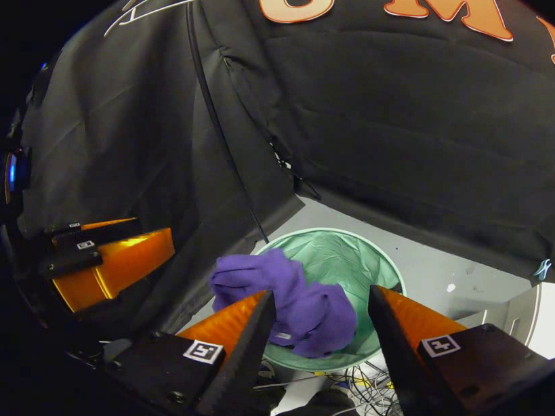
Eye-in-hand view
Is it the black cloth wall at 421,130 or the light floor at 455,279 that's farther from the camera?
The light floor
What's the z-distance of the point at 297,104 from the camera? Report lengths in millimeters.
Roughly 706 millimeters
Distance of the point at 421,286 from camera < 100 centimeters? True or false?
True
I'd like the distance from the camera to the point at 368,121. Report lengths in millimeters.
Roughly 594 millimeters
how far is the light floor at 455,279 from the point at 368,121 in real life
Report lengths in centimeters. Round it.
Roughly 83 centimeters
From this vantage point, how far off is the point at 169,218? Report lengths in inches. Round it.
Roughly 34 inches
